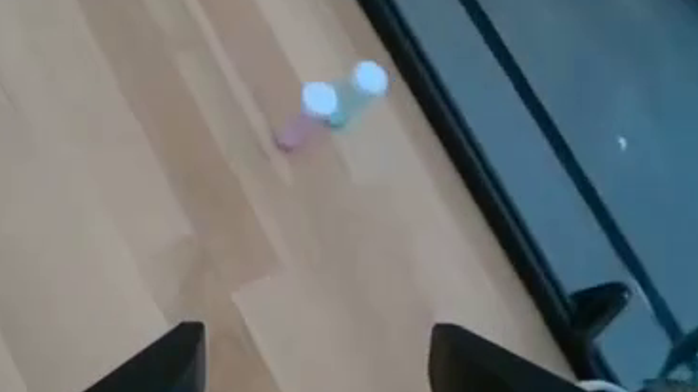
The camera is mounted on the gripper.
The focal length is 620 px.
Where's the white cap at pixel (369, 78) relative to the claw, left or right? right
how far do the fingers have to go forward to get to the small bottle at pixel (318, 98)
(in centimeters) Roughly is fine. 33 cm
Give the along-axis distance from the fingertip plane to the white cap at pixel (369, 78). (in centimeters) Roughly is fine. 36 cm
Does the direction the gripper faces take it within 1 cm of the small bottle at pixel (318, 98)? no
